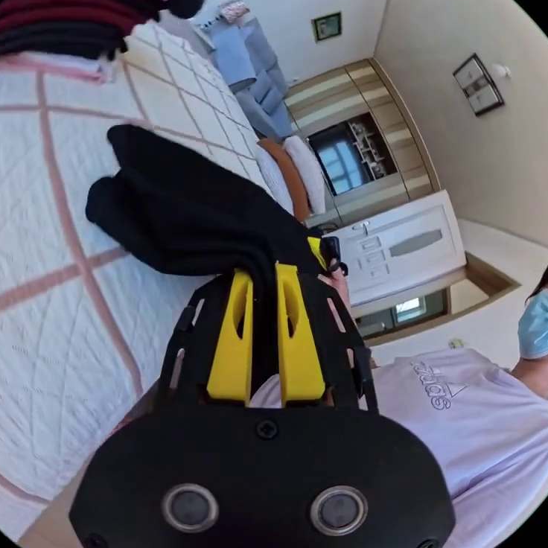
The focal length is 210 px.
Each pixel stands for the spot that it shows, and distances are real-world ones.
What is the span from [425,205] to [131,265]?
2.605 metres

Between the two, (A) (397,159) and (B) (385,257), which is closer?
(B) (385,257)

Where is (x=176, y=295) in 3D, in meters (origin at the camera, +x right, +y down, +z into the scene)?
(-0.123, 0.028, 0.243)

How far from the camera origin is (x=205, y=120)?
0.462 m

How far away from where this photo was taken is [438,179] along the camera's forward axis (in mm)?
2892

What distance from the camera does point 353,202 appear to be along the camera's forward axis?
362.6 cm

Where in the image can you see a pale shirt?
(485, 427)

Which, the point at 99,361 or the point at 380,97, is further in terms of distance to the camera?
the point at 380,97

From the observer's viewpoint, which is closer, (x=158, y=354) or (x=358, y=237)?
(x=158, y=354)

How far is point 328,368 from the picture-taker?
70 mm

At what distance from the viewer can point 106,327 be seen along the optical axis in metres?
0.150

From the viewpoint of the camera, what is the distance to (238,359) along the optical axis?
72 mm

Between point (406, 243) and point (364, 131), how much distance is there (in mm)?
2594

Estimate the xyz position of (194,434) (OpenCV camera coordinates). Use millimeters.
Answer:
(-21, 44, 44)

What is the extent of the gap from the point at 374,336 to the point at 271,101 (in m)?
4.338

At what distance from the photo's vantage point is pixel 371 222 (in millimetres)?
2143

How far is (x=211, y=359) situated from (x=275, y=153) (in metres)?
0.795

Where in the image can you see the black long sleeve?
(188, 218)

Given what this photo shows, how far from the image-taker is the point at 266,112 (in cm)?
273.8
